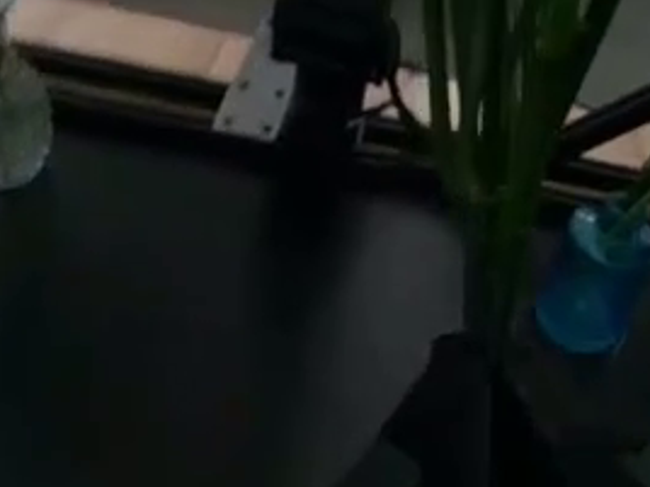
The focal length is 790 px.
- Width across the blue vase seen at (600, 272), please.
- 5.7 cm, roughly.
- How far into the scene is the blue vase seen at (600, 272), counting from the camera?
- Close to 47.4 cm.
